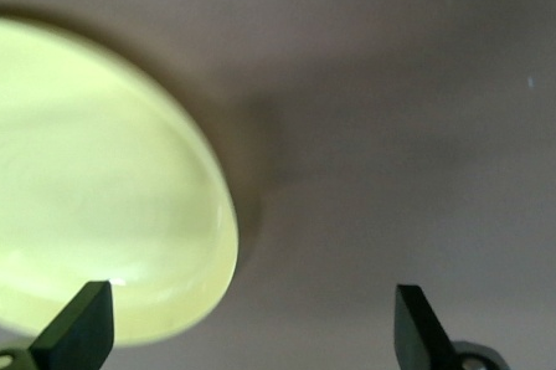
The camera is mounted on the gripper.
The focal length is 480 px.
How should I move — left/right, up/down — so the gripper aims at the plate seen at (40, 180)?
Shift it 4.1 inches to the left and 1.0 inches up.
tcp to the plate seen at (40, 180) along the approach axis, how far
Looks like 2.5 inches.
